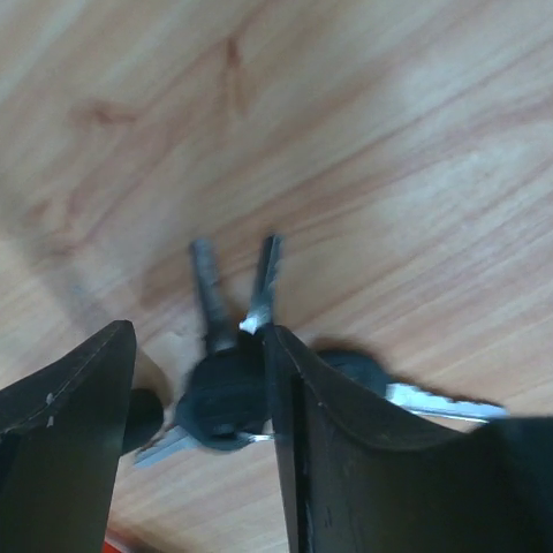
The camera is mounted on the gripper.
<question>Which side of the fingers is the thin key blade seen at column 263, row 293 on, and how far over? Tell me briefly.</question>
<answer>Close to 1.9cm right.</answer>
<question>How far past the fingertips, in the pointing direction, is the thin key blade seen at column 263, row 293? Tell me briefly.</question>
<answer>Approx. 1.0cm.</answer>
